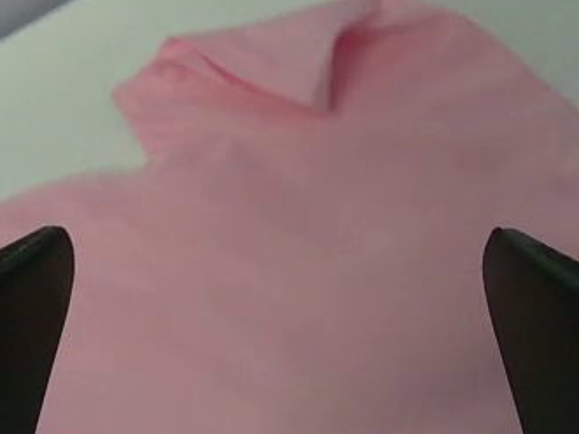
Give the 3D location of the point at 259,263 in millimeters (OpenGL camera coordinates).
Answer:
(-15, -22, -349)

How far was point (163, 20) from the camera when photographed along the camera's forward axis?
15.53 inches

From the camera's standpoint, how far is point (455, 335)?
0.319 meters

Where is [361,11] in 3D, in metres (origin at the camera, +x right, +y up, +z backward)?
(0.039, 0.111, -0.364)

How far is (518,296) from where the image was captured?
12.8 centimetres

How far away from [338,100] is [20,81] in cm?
19.8

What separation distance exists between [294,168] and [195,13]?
0.115 meters

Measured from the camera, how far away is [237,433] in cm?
33.4

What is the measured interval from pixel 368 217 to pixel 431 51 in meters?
0.093

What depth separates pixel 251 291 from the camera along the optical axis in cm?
34.7

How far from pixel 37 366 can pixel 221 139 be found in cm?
24.7

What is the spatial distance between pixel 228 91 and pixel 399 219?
0.117m

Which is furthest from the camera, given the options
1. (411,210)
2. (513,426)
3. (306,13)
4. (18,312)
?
(306,13)

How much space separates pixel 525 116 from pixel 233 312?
0.563ft

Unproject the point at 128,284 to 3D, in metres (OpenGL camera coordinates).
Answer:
(-0.084, -0.035, -0.365)

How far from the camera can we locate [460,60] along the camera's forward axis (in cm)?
34.5

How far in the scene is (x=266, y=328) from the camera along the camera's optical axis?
341 millimetres

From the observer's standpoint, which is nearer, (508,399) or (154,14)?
(508,399)

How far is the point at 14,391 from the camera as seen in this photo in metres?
0.121

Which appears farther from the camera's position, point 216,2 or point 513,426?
point 216,2

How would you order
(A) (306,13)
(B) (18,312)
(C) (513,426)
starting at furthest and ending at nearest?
(A) (306,13), (C) (513,426), (B) (18,312)

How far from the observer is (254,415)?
0.334m

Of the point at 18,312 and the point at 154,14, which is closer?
the point at 18,312
